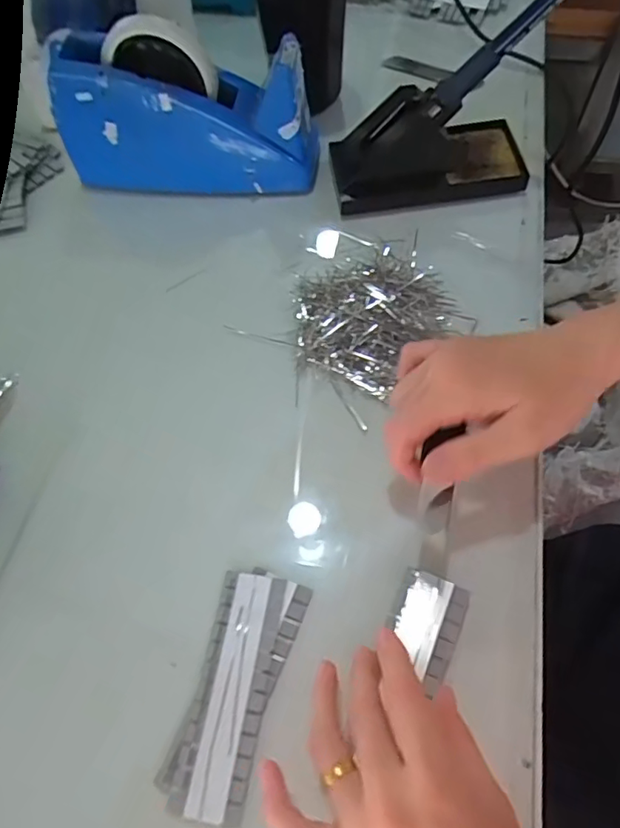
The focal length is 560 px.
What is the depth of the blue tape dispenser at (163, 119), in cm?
46.3
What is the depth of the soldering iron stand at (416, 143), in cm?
46.3
